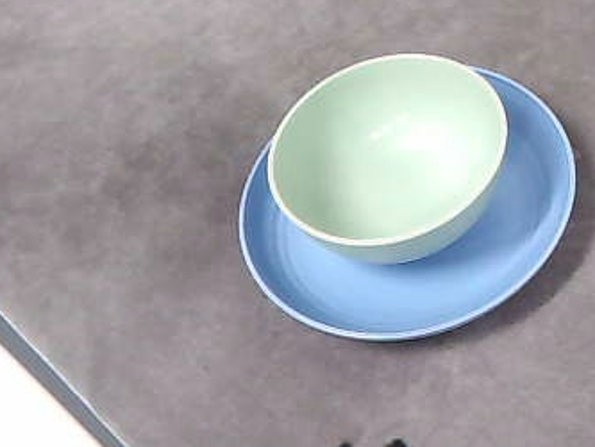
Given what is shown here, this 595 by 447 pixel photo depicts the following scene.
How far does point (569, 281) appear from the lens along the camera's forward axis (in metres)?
0.43

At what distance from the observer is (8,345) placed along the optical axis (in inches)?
20.86

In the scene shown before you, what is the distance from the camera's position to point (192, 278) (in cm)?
51.3

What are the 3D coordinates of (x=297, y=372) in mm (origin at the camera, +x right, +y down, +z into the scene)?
(0, 84, 449)

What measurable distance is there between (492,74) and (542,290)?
149mm

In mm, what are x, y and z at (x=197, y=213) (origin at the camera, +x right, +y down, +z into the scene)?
(-66, -6, 543)

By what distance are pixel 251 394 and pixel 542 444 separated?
0.16m

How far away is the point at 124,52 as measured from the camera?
664mm

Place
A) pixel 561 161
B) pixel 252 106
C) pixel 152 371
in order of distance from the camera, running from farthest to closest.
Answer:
pixel 252 106 > pixel 152 371 > pixel 561 161

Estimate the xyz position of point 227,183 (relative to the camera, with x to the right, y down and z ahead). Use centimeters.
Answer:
(-4.6, -2.7, 55.0)

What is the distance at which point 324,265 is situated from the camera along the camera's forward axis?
1.566ft

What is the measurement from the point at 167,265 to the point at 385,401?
179 mm

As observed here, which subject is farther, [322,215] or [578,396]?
[322,215]

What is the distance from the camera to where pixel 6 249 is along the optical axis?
575 millimetres

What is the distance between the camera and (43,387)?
0.50 meters

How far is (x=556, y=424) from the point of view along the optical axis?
38.4cm

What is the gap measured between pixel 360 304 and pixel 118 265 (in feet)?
0.57

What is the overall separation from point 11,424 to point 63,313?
0.07m

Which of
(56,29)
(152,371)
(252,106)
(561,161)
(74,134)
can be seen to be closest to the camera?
(561,161)

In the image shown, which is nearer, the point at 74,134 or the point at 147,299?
the point at 147,299

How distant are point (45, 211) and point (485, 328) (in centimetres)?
32.5

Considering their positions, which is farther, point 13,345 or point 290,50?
point 290,50

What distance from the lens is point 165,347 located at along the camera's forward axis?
0.49 m
